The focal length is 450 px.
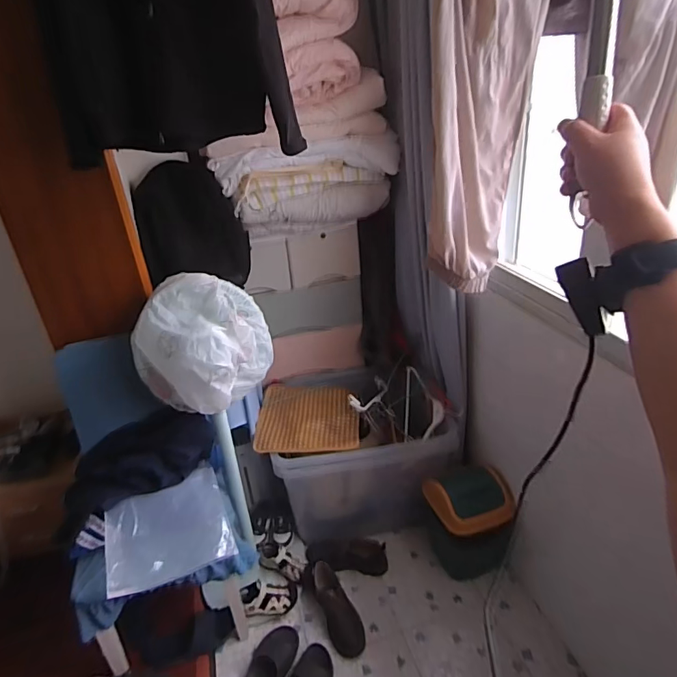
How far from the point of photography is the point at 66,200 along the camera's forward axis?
1.246m

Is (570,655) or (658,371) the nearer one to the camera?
(658,371)

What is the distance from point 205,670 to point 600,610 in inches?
47.70

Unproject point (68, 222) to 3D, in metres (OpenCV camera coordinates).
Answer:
(-0.811, -0.352, 1.282)

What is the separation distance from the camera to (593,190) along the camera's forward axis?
0.422 meters

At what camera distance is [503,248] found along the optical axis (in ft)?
4.699

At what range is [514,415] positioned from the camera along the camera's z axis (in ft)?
5.153

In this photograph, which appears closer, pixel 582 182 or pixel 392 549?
pixel 582 182

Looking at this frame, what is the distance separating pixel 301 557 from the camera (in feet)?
5.882

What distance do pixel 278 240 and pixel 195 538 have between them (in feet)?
3.481

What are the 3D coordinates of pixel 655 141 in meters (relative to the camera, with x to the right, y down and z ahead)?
(0.511, -0.323, 0.752)

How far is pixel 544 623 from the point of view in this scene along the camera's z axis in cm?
161.8

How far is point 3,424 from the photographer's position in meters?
2.037

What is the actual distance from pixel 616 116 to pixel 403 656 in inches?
64.86

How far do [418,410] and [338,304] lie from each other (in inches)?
22.23

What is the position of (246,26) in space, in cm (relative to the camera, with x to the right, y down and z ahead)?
(-21.2, -71.7, 97.7)

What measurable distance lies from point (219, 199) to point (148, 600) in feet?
4.586

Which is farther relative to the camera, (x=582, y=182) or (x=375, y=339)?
(x=375, y=339)

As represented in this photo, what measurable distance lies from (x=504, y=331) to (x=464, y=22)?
1.106 metres

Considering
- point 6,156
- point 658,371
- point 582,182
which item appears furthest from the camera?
point 6,156

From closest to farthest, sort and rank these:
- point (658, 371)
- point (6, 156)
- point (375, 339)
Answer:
point (658, 371) < point (6, 156) < point (375, 339)

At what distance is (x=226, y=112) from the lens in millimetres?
1110

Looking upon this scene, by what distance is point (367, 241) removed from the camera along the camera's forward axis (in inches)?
73.02
